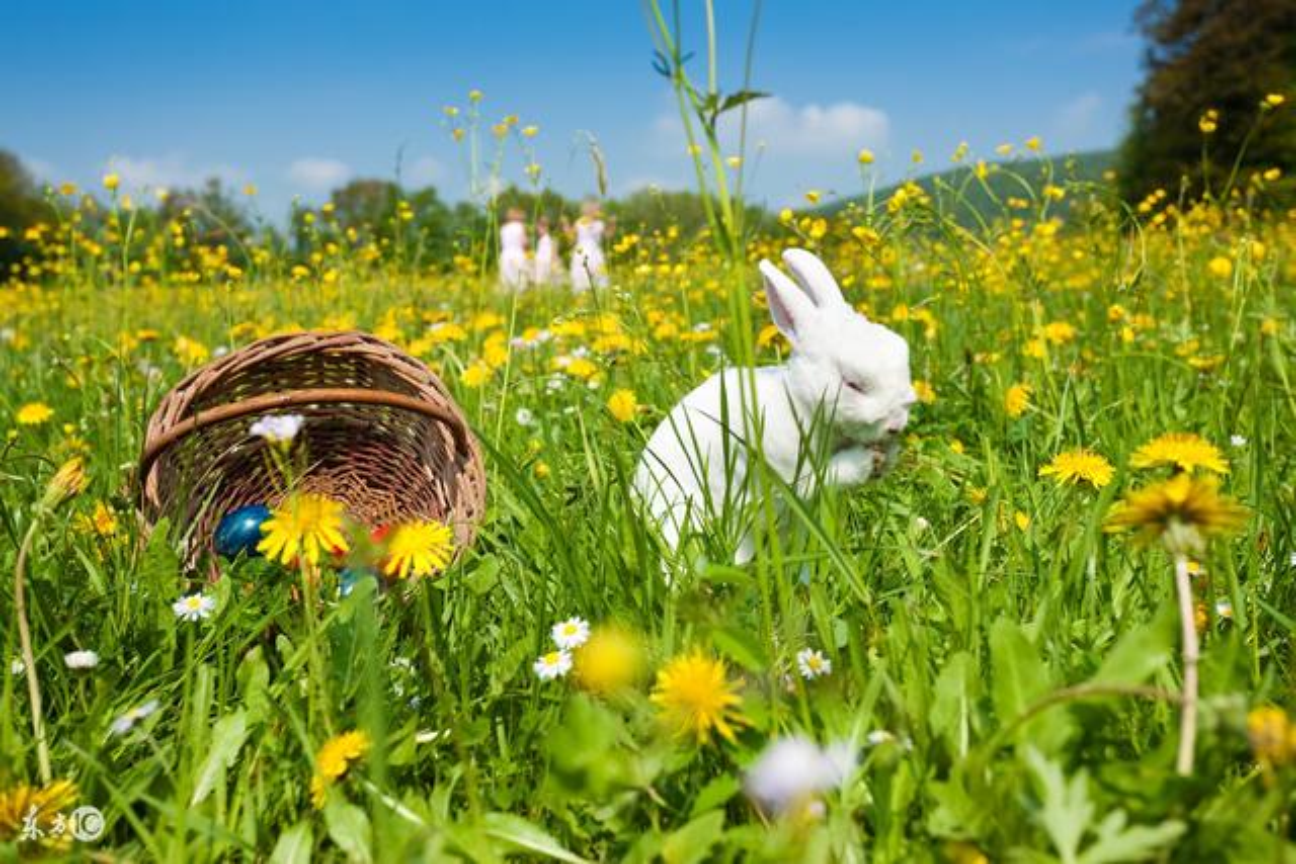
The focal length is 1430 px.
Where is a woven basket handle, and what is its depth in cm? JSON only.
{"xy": [286, 403], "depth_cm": 89.6}
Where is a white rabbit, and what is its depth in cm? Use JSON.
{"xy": [784, 411], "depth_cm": 90.8}
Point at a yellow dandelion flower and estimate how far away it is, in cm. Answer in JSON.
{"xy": [1179, 512], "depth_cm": 56.2}
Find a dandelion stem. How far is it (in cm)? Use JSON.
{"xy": [29, 648], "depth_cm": 67.6}
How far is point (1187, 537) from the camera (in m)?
0.562
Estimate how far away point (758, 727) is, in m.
0.643
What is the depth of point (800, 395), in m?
0.910
